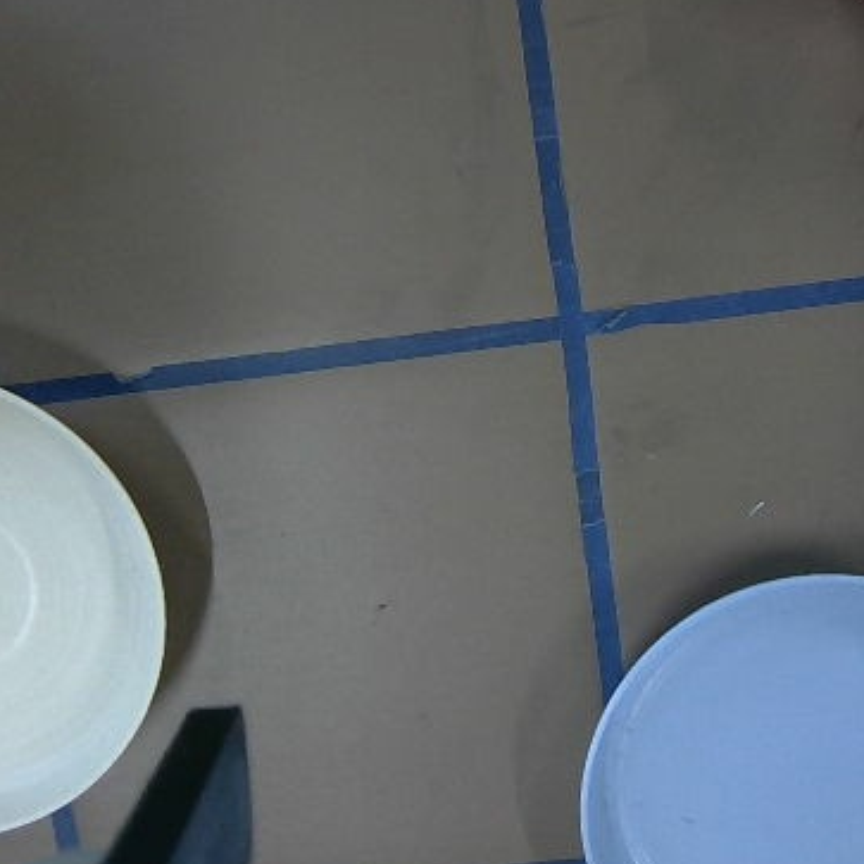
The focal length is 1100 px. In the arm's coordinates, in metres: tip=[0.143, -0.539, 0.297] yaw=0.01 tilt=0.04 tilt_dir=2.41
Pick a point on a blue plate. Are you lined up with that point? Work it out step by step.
Blue plate: pixel (753, 767)
Going straight down, the gripper lands at: (546, 417)
Error right in the image ≈ 0.087 m
Error up in the image ≈ -0.156 m
Image right, in the arm's axes = (cos(yaw), sin(yaw)) = (cos(0.01), sin(0.01)) = (1.000, 0.010)
Image up, in the arm's axes = (-sin(yaw), cos(yaw)) = (-0.010, 1.000)
Move = error right * image right + error up * image up = 0.087 * (1.000, 0.010) + (-0.156) * (-0.010, 1.000) = (0.089, -0.155) m
Target = tip + move = (0.143, -0.539) + (0.089, -0.155) = (0.232, -0.694) m
Distance to move = sqrt(0.089^2 + (-0.155)^2) = 0.179 m
Lined up (within 0.02 m)? 0.179 >= 0.02, so no
